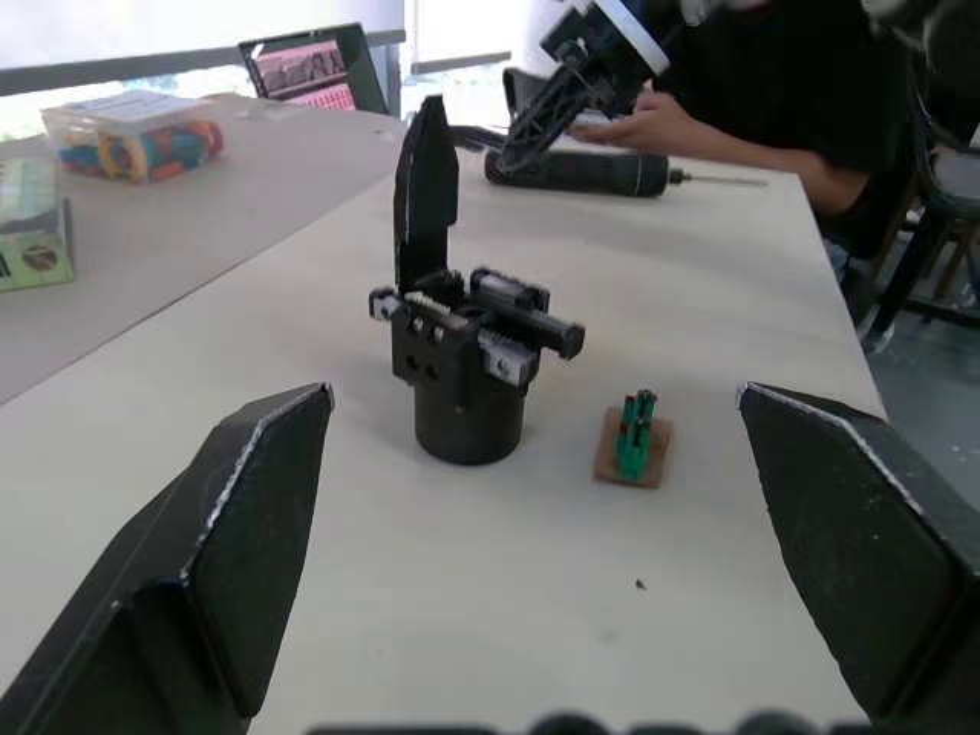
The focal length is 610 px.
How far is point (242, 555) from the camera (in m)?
0.068
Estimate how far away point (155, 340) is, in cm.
33.2
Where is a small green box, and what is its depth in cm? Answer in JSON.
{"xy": [35, 228], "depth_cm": 36.9}
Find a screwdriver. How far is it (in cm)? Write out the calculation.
Position in the image: (623, 175)
Edges: (625, 195), (628, 153)
Apparent size = sqrt((628 - 625)^2 + (195 - 153)^2) = 42 px
Actual size: about 3.9 cm
Distance = focal length * actual size / apparent size = 610 * 3.9 / 42 = 56.6 cm
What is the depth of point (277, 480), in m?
0.078
